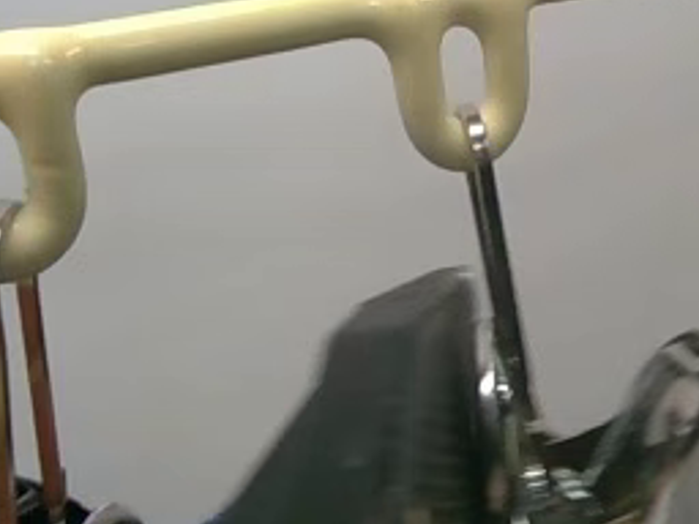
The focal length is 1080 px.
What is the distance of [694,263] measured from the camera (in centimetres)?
100.8

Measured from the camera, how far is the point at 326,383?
8.7cm

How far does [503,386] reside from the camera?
0.384 feet

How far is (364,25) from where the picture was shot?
93 millimetres

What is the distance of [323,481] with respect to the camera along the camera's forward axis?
0.252ft

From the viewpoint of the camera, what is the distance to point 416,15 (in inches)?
3.64

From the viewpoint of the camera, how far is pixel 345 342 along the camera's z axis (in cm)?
9.3

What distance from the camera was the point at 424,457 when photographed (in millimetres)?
77

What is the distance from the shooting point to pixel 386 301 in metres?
0.103
